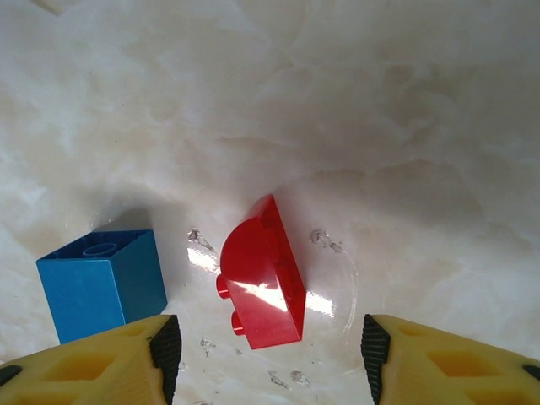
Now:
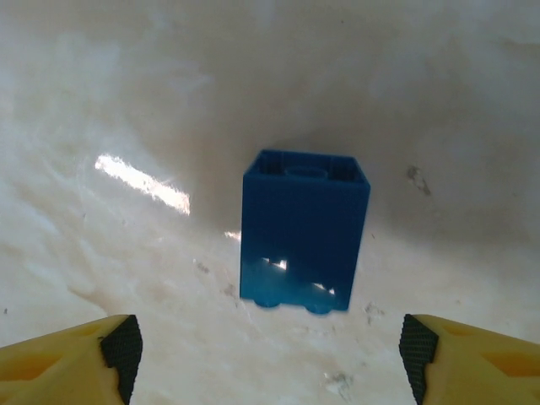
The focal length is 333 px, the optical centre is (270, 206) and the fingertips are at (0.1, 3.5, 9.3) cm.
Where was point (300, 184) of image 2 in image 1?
[71, 265]
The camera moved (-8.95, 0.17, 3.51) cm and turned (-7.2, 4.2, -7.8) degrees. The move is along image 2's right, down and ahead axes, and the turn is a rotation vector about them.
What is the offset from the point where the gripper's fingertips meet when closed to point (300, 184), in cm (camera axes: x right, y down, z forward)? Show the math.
Same point in image 1: (71, 265)
Lens distortion: small
Without the rotation = (71, 265) rotated by (7.2, -4.2, 7.8) degrees = (35, 194)
Disparity in x = 35 - 300 = -265 px
Pixels from centre = 35 - 270 = -235 px
Depth = (focal length × move right - pixels from centre × move ahead) / disparity = (333 × (-8.95) - (-235) × 3.51) / (-265) = (-2980.35 - (-824.85)) / (-265) = -2155.5 / (-265) = 8.1 cm
Right of the camera = (x - centre x) × depth / focal length = (300 - 270) × 8.1 / 333 = 0.7 cm
Down from the camera = (y - centre y) × depth / focal length = (184 - 206) × 8.1 / 333 = -0.5 cm
Offset = (right, down, depth) - fingertips = (0.7, -0.5, 8.1) - (0.1, 3.5, 9.3) = (0.6, -4.0, -1.2) cm
If I closed now, would that point be between the fingertips? no
